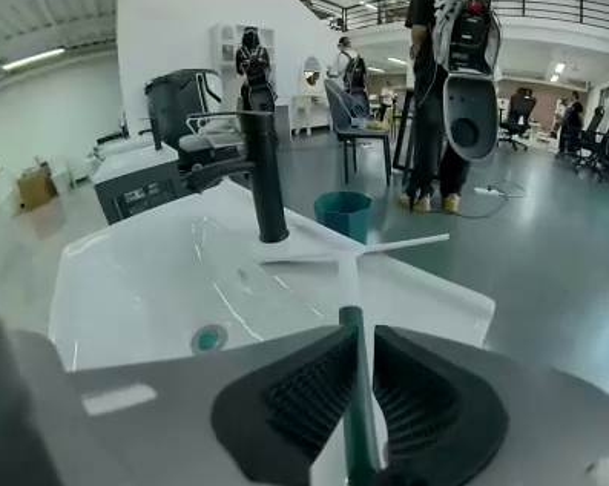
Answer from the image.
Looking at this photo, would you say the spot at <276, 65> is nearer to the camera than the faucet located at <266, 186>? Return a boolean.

false

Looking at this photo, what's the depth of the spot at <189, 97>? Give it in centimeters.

189.9 centimeters

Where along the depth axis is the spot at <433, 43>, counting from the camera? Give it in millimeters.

725 millimeters

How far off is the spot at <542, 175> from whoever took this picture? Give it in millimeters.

1661 millimeters

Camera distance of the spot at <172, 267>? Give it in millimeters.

361 millimeters

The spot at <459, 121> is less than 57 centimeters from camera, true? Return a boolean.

false

